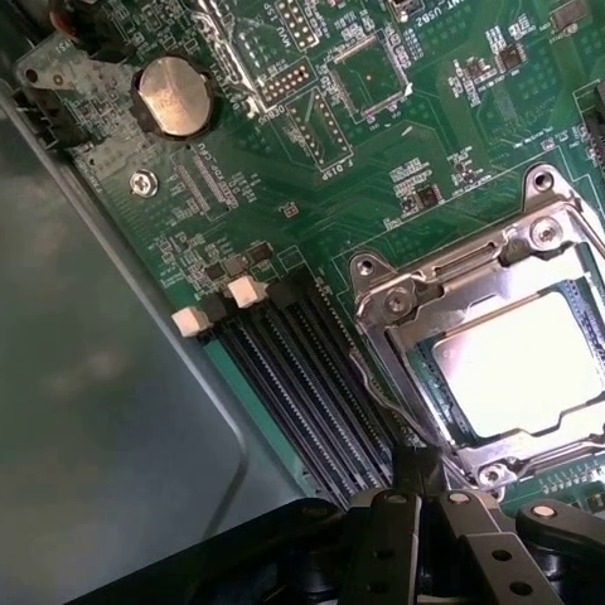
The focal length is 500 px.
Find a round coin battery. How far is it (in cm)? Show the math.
Position in the image: (175, 97)
Edge pixels: (150, 112), (206, 76)
Apparent size = √((206 − 150)² + (112 − 76)²) = 67 px
Real size ≈ 1.9 cm
Distance = focal length × real size ÷ apparent size = 500 × 1.9 ÷ 67 = 14.2 cm
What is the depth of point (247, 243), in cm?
15.2
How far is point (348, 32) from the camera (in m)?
0.128
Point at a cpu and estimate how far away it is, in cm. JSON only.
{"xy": [531, 358], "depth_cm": 14.9}
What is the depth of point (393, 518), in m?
0.097
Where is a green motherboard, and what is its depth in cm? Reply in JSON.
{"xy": [455, 114], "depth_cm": 13.3}
